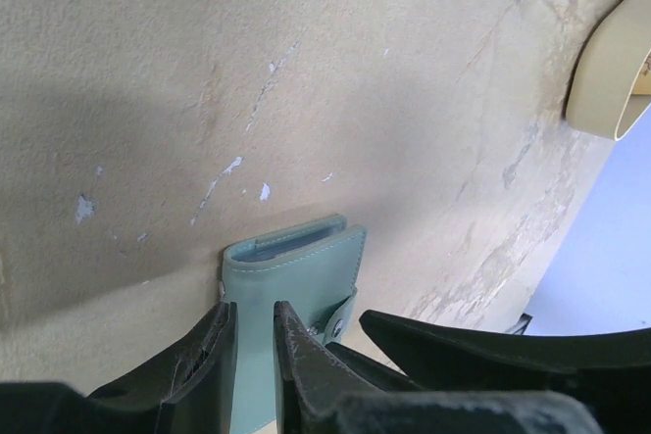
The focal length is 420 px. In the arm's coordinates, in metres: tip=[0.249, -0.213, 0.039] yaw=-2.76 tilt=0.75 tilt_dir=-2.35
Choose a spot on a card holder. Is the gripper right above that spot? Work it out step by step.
Card holder: pixel (295, 265)
Spot straight below the gripper: (213, 275)
Gap right in the picture ≈ 0.031 m
Gap up in the picture ≈ -0.002 m
Picture right, in the arm's axes = (cos(yaw), sin(yaw)) = (cos(-2.76), sin(-2.76)) = (-0.928, -0.372)
Picture up, in the arm's axes = (-sin(yaw), cos(yaw)) = (0.372, -0.928)
Move = gap right * picture right + gap up * picture up = 0.031 * (-0.928, -0.372) + (-0.002) * (0.372, -0.928) = (-0.030, -0.010) m
New position = tip + move = (0.249, -0.213) + (-0.030, -0.010) = (0.219, -0.223) m
Length of the move = sqrt((-0.030)^2 + (-0.010)^2) = 0.032 m
Lined up (within 0.02 m)? 0.032 >= 0.02, so no
